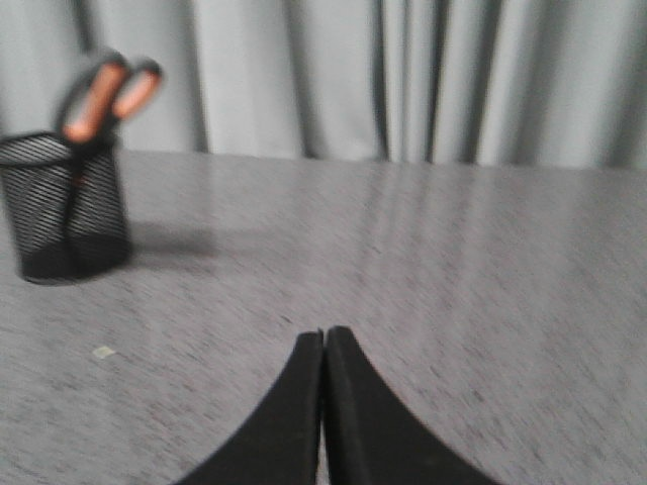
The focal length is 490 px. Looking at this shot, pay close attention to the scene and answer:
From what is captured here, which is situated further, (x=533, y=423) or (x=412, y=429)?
(x=533, y=423)

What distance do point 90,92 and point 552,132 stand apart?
53.0 centimetres

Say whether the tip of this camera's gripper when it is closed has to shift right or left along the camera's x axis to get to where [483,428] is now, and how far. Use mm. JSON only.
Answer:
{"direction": "right", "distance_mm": 76}

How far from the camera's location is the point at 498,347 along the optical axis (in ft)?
0.983

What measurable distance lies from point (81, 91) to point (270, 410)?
28.7cm

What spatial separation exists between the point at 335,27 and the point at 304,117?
0.392 ft

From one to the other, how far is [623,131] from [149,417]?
2.026 ft

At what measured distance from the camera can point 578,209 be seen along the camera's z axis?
49.2 cm

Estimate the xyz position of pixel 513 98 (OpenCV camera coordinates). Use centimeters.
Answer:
(22.2, -16.0, 59.6)

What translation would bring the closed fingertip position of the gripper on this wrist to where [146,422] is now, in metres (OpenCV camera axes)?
(-0.090, 0.062, 0.129)

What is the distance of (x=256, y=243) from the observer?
1.398ft

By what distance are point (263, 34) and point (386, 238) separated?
326mm

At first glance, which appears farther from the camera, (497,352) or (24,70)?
(24,70)

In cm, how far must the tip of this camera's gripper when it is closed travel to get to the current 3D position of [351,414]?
4.0

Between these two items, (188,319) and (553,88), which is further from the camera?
(553,88)

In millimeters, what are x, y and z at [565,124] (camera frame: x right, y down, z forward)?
(291, -131, 611)

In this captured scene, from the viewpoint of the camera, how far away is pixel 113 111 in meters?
0.328

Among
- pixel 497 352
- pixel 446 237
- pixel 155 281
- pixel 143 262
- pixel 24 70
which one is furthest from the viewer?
pixel 24 70

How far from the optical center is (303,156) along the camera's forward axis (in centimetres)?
68.2

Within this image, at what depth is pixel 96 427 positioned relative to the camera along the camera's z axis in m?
0.243

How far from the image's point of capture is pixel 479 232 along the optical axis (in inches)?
17.49

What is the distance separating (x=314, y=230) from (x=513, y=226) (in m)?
0.181

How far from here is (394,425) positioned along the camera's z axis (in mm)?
74

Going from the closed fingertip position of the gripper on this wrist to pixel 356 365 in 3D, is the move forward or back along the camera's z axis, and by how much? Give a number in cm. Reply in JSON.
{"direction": "back", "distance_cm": 2.3}

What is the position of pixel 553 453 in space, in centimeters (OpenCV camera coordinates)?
(10.4, 10.2, 23.1)

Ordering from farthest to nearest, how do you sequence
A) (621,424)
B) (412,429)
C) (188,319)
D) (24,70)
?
(24,70), (188,319), (621,424), (412,429)

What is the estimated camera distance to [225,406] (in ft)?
0.837
